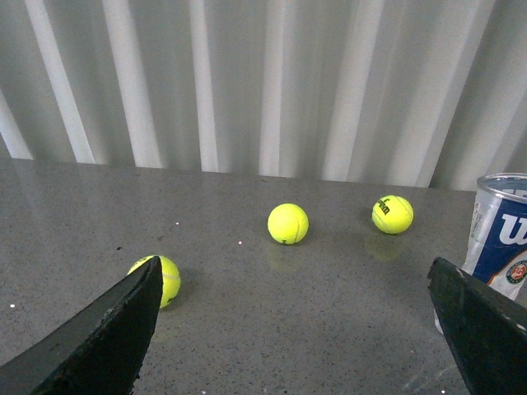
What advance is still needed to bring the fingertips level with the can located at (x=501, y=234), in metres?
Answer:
0.183
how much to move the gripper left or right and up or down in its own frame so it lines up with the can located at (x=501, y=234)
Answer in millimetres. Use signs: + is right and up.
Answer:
(225, -118)
